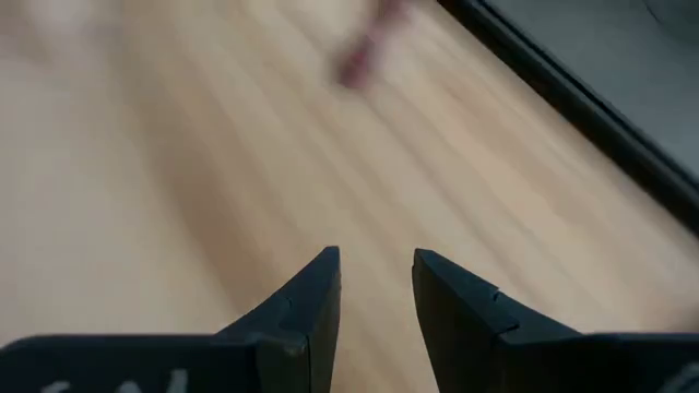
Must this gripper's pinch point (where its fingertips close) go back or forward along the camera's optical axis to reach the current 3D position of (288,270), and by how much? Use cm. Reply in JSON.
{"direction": "forward", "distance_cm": 9.0}

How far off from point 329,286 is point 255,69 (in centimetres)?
22.9

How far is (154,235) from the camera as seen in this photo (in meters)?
0.198

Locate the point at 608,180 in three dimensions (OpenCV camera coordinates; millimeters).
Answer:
(193, -13, 259)

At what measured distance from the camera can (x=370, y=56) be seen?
0.286 meters

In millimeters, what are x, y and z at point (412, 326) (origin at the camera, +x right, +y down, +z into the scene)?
(36, 70, 194)

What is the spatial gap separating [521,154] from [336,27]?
180 millimetres

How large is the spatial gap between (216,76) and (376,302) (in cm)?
19.2

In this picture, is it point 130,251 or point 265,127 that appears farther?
point 265,127

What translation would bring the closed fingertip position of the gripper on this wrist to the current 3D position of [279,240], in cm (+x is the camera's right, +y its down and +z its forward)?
(-5.0, 0.6, 9.7)

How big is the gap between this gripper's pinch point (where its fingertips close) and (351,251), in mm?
101

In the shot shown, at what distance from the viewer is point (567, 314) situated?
209mm

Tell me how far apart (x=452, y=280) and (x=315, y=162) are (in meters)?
0.164

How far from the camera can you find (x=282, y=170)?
8.96 inches

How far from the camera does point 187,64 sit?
10.14 inches

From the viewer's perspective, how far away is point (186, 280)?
0.190 m

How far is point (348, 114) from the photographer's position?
0.839 ft

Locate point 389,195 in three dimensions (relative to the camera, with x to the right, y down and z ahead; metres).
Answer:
(0.027, -0.002, 0.230)

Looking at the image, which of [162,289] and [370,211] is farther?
[370,211]

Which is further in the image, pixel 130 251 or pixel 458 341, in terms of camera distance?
pixel 130 251

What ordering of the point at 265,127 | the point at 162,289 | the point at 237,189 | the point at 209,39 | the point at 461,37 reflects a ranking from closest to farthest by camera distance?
the point at 162,289, the point at 237,189, the point at 265,127, the point at 209,39, the point at 461,37

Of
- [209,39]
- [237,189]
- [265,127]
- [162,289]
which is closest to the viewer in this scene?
[162,289]

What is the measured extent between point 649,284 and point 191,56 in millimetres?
350

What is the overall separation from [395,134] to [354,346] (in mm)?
144

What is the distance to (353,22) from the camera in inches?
11.89

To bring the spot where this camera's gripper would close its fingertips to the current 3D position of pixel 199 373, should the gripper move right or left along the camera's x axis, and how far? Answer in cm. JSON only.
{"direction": "left", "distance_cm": 2.5}

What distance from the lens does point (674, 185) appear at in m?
0.253
